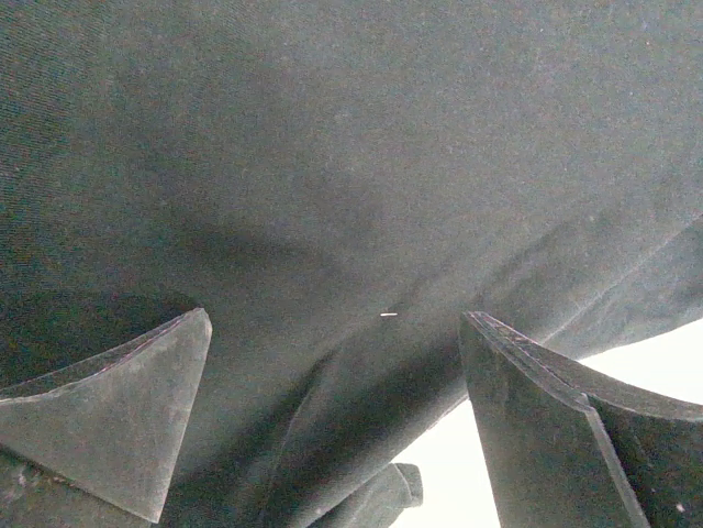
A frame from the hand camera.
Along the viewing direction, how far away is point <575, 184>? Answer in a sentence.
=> It's about 0.215 metres away.
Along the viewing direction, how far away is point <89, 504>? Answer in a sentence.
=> It's about 0.081 metres away.
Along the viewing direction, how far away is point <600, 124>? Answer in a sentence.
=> It's about 0.206 metres away.
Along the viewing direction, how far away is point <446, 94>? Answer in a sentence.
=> It's about 0.160 metres away.
